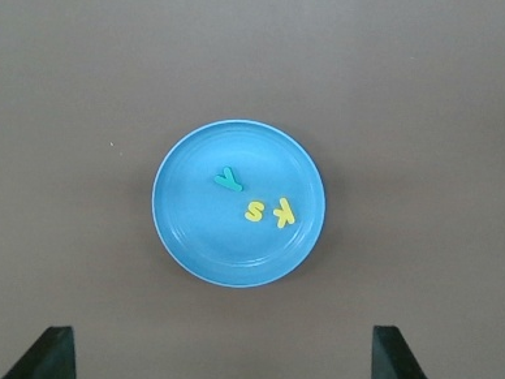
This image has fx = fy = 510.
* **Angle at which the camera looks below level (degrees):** 76
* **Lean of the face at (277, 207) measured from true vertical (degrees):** 83
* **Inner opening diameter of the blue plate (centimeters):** 18.7
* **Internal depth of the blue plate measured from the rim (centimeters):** 1.8
